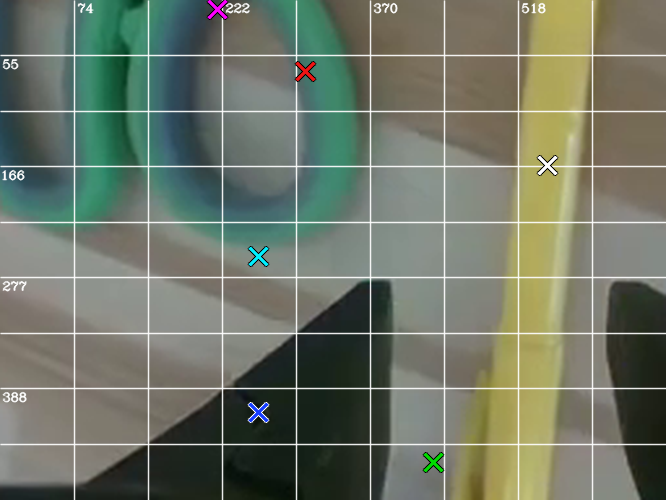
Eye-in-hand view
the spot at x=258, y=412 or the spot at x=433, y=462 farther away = spot at x=433, y=462
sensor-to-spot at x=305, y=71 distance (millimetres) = 133
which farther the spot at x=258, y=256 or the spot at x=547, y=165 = spot at x=258, y=256
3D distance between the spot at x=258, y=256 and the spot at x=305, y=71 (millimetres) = 41
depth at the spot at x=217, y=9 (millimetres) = 139
